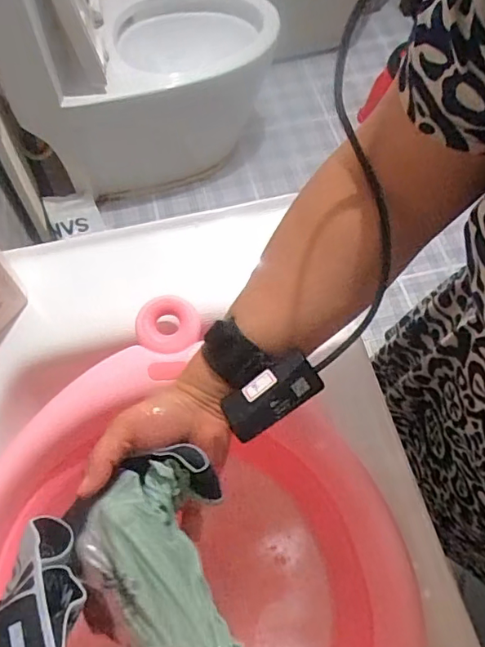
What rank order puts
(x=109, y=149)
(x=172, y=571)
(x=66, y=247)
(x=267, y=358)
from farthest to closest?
(x=109, y=149) → (x=66, y=247) → (x=267, y=358) → (x=172, y=571)

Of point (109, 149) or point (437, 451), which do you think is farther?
point (109, 149)

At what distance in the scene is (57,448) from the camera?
0.464 meters

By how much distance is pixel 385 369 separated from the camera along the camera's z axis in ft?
2.347

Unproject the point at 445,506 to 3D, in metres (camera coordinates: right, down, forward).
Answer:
(0.240, 0.220, 0.668)

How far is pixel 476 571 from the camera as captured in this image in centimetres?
84.7

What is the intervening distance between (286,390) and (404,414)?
0.348 metres

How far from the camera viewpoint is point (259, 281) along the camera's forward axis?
40.2cm

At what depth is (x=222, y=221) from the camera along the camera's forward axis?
1.945ft

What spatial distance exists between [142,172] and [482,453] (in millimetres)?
1235

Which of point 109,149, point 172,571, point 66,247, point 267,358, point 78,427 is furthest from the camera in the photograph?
point 109,149

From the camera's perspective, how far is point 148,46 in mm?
1290

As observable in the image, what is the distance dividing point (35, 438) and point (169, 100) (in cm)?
102.7

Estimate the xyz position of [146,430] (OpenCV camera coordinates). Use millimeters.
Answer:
(-72, 78, 385)

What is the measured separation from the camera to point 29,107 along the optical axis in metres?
1.115

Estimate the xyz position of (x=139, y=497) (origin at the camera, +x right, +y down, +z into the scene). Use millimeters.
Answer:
(-74, 121, 368)

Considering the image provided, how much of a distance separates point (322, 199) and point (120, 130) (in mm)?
1058

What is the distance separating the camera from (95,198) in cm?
149.5

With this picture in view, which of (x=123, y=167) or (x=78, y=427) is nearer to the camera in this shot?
(x=78, y=427)

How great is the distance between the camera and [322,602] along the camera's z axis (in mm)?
494

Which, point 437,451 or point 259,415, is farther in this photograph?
point 437,451

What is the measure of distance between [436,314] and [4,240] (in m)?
1.005

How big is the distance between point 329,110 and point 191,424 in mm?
1490
